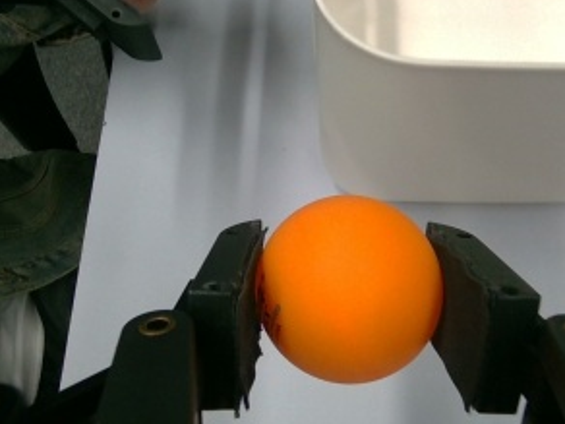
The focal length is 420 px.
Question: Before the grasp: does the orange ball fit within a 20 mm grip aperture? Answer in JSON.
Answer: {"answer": false}

